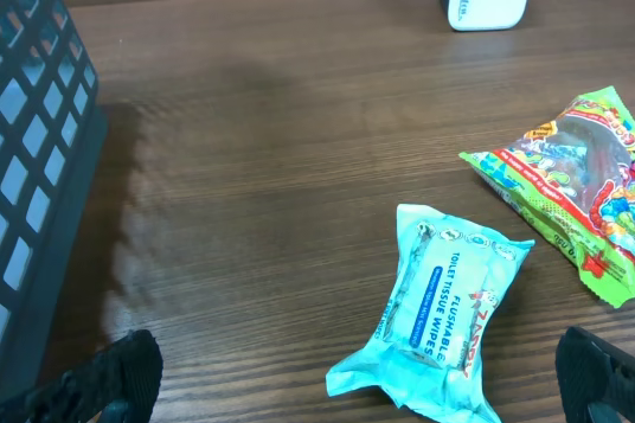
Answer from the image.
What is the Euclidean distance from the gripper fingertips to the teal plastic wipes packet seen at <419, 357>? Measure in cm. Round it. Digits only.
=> 9
